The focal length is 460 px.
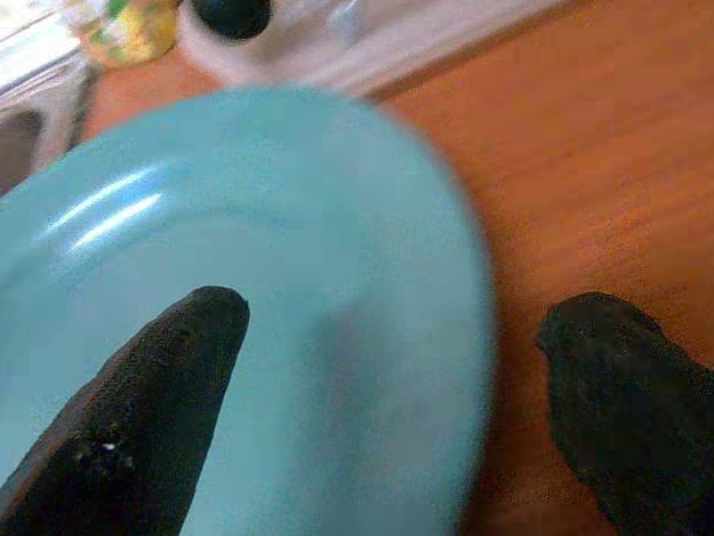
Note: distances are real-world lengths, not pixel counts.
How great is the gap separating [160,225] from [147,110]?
154 millimetres

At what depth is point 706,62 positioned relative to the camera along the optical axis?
156 mm

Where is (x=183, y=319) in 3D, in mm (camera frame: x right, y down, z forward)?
(-31, 9, 82)

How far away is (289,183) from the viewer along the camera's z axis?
165 mm

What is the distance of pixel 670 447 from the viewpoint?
0.206 feet

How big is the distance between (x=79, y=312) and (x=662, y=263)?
205mm

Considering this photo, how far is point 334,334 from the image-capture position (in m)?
0.128

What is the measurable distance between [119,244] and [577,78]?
0.655 feet

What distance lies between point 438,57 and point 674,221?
4.97 inches

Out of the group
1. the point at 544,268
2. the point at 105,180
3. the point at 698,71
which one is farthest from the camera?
the point at 105,180

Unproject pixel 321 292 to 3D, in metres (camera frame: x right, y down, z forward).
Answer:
(-0.011, 0.007, 0.139)

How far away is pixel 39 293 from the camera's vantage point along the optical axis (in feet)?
0.632

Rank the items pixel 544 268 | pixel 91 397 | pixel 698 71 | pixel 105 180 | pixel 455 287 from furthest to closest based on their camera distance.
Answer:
pixel 105 180, pixel 698 71, pixel 544 268, pixel 455 287, pixel 91 397

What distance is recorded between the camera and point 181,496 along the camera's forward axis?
7.2 centimetres

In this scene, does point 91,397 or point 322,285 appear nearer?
point 91,397

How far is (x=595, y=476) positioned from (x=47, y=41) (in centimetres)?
53.4

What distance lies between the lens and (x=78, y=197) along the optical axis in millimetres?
205

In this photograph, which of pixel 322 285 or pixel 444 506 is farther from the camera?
pixel 322 285

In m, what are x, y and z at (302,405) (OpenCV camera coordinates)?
(-0.014, 0.035, 0.119)

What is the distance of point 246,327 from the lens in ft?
0.334

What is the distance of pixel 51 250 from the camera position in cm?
20.0

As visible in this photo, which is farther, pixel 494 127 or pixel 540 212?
pixel 494 127

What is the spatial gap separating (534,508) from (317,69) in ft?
0.677
